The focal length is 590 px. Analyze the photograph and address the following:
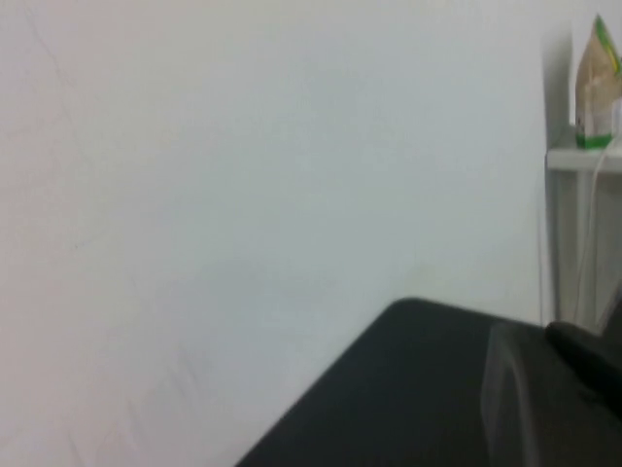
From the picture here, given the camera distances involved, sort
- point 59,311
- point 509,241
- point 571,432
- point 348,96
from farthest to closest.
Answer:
point 509,241 > point 348,96 > point 59,311 > point 571,432

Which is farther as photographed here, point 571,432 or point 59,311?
point 59,311

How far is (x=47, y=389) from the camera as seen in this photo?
1.213 feet

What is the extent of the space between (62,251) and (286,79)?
9.11 inches

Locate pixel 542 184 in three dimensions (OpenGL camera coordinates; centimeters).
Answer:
(37.7, 9.1, -94.5)

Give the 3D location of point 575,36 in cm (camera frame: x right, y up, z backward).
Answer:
(43.9, 33.5, -96.8)

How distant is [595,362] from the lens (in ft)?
0.30

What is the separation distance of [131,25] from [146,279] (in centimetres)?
16.9

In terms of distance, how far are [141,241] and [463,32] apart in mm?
484

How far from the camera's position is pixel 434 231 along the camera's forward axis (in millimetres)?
706

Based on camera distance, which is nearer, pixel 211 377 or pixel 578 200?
pixel 211 377

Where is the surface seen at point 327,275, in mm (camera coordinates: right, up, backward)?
(19, -33, -564)

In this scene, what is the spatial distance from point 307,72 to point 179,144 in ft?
0.49

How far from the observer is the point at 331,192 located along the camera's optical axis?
554mm

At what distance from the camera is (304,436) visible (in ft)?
1.74

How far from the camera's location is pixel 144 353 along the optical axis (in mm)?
420

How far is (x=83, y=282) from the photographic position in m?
0.38

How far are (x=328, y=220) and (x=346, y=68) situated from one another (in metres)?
0.14

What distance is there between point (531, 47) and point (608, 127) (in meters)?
0.20

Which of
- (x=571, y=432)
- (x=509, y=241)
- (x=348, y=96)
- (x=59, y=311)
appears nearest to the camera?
(x=571, y=432)

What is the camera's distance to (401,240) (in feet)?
2.15

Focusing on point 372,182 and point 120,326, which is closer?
point 120,326

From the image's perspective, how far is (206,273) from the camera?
17.83 inches
